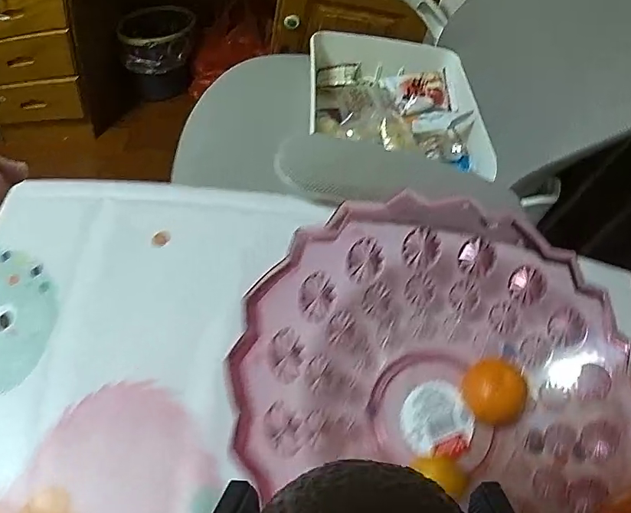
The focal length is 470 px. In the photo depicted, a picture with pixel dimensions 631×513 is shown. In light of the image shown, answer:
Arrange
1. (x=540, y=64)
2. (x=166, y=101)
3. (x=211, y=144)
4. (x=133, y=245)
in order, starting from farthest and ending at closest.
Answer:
(x=166, y=101), (x=211, y=144), (x=540, y=64), (x=133, y=245)

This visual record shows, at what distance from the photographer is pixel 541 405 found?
0.301 meters

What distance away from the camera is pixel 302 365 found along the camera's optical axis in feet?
0.883

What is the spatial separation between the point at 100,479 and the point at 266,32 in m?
1.237

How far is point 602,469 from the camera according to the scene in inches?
9.70

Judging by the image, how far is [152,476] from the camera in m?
0.253

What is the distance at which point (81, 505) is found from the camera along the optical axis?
23.6cm

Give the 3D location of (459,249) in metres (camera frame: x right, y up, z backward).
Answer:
(0.100, 0.007, -0.323)

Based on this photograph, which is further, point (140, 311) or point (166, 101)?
point (166, 101)

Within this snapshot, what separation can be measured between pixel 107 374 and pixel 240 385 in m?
0.116

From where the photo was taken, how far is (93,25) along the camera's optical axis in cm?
105.3

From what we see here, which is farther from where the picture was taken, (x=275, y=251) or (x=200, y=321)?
(x=275, y=251)

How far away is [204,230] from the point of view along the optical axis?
1.160 ft

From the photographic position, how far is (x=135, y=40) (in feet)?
3.808

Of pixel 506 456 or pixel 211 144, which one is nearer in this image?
pixel 506 456

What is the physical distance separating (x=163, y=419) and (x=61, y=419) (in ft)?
0.234

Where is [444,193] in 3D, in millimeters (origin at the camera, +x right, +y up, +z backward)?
(105, 55, -383)

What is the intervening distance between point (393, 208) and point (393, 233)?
0.69 inches

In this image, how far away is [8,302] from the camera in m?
0.300

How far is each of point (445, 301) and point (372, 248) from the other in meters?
0.069

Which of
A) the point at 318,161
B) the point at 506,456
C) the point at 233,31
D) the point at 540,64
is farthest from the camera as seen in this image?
the point at 233,31

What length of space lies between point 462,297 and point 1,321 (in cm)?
33.9

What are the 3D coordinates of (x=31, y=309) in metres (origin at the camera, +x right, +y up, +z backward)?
(-0.207, -0.026, -0.300)
